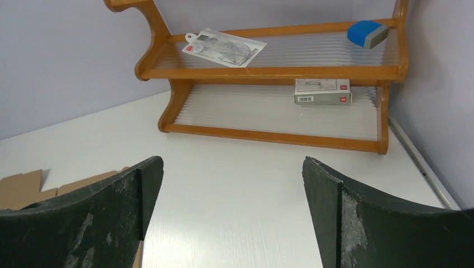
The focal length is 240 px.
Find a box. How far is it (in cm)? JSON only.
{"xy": [316, 91], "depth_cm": 50.9}
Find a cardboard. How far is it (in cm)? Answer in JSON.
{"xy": [20, 192], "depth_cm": 60.2}
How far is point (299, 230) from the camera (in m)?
0.398
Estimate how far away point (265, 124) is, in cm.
54.5
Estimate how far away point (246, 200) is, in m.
0.450
